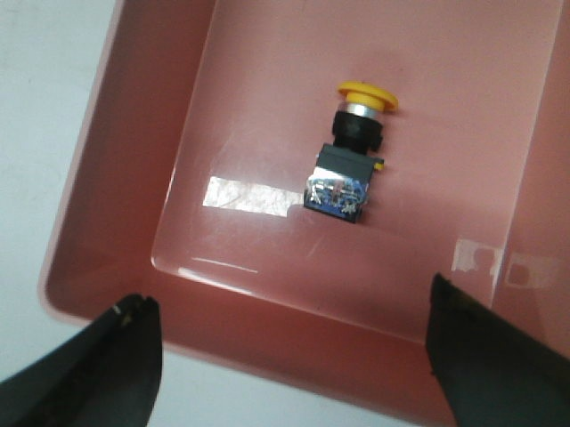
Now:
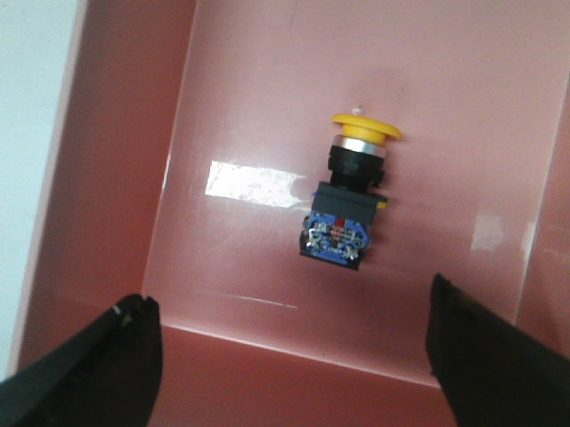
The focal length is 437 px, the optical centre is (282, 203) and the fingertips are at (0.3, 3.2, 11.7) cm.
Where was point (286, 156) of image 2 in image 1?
[294, 122]
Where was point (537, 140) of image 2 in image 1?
[520, 120]
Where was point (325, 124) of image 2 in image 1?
[331, 96]
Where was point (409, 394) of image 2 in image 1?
[401, 348]
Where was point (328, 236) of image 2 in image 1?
[329, 191]
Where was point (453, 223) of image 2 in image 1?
[442, 191]
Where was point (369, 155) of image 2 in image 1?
[370, 120]
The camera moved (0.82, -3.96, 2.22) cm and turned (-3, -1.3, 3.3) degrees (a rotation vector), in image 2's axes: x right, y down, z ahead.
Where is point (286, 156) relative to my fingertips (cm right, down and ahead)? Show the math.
In image 1: (294, 122)
Lens distortion: small
Without the rotation = (294, 122) rotated by (3, 1.3, -3.3) degrees = (299, 97)
Disparity in y = 97 - 156 = -59 px
Pixels from centre = 97 - 203 = -106 px
Depth = (focal length * move down - pixels from centre * move ahead) / disparity = (437 * (-3.96) - (-106) * 2.22) / (-59) = (-1730.52 - (-235.32)) / (-59) = -1495.2 / (-59) = 25.3 cm
Right of the camera = (x - centre x) * depth / focal length = (286 - 282) * 25.3 / 437 = 0.2 cm
Down from the camera = (y - centre y) * depth / focal length = (156 - 203) * 25.3 / 437 = -2.7 cm
From the fingertips = (right, down, depth) - fingertips = (0.2, -2.7, 25.3) - (0.3, 3.2, 11.7) = (-0.1, -5.9, 13.6) cm
Would closing now pinch that exact spot? no
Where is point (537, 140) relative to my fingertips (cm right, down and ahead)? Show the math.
In image 1: (520, 120)
Lens distortion: small
Without the rotation = (520, 120) rotated by (3, 1.3, -3.3) degrees = (530, 81)
Disparity in y = 81 - 140 = -59 px
Pixels from centre = 81 - 203 = -122 px
Depth = (focal length * move down - pixels from centre * move ahead) / disparity = (437 * (-3.96) - (-122) * 2.22) / (-59) = (-1730.52 - (-270.84)) / (-59) = -1459.68 / (-59) = 24.7 cm
Right of the camera: about 14.2 cm
Down from the camera: about -3.5 cm
From the fingertips = (right, down, depth) - fingertips = (14.2, -3.5, 24.7) - (0.3, 3.2, 11.7) = (13.9, -6.7, 13.0) cm
Would closing now pinch that exact spot? no
